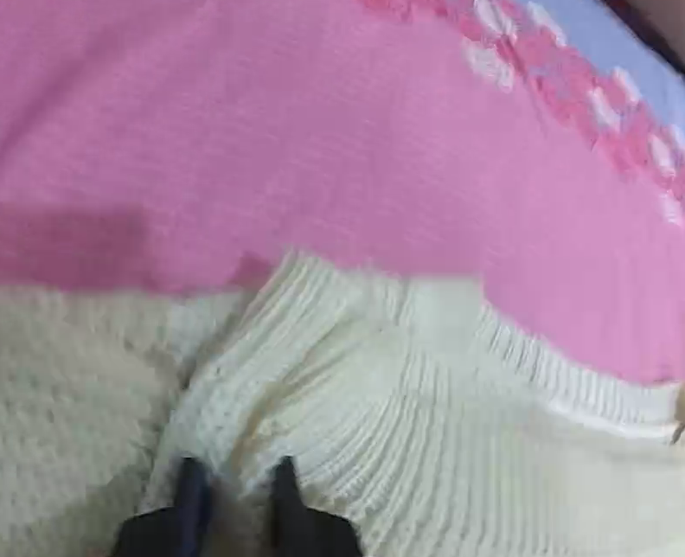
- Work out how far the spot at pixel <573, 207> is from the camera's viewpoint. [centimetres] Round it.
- 27 cm
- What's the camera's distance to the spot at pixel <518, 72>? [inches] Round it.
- 11 in
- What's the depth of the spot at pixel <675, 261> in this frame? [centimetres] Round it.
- 33 cm
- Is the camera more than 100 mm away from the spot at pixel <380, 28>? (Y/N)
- Y
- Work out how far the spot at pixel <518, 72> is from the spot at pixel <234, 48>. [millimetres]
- 177 mm
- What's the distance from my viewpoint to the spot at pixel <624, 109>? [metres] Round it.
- 0.36 m
